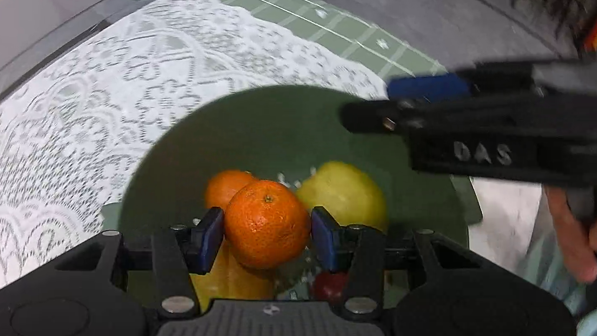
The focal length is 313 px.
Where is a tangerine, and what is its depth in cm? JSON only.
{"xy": [267, 223], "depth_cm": 13.7}
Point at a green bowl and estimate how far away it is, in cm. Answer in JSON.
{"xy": [228, 129], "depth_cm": 21.4}
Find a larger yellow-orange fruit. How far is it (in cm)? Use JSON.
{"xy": [236, 276], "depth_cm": 15.8}
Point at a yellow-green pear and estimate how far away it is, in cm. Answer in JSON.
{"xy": [346, 191], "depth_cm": 18.7}
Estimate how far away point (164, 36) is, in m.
0.38
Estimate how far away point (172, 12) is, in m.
0.41
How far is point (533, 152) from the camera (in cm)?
7.0
